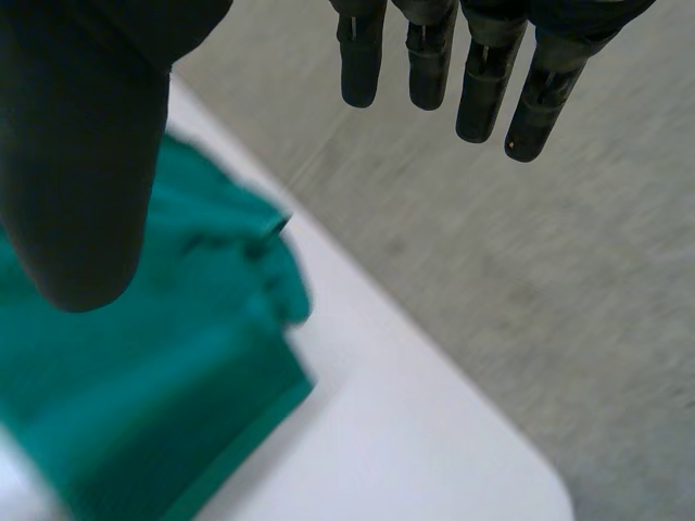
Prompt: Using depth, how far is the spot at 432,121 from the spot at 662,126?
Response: 28.8 cm or so.

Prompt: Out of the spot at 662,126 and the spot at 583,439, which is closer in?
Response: The closer one is the spot at 662,126.

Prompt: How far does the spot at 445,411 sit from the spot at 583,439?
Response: 24.1 cm or so.

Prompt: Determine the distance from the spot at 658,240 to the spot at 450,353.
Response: 32.7 cm

